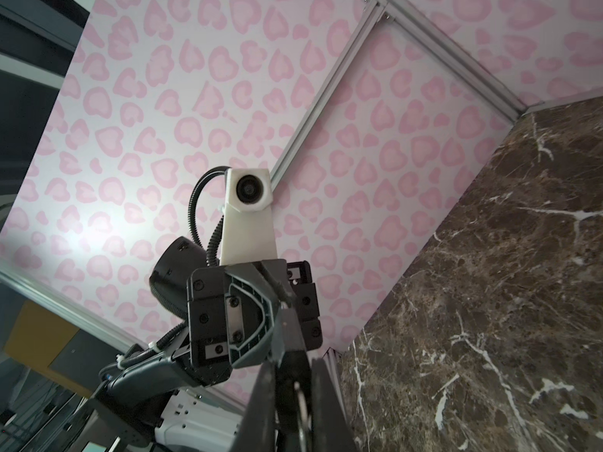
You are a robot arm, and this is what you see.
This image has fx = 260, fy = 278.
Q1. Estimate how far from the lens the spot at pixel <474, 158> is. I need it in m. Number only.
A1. 0.670

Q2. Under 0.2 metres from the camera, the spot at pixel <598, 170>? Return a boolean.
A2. false

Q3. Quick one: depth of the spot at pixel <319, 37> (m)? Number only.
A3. 0.607

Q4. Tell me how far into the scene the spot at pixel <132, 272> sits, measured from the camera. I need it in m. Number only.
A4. 0.697

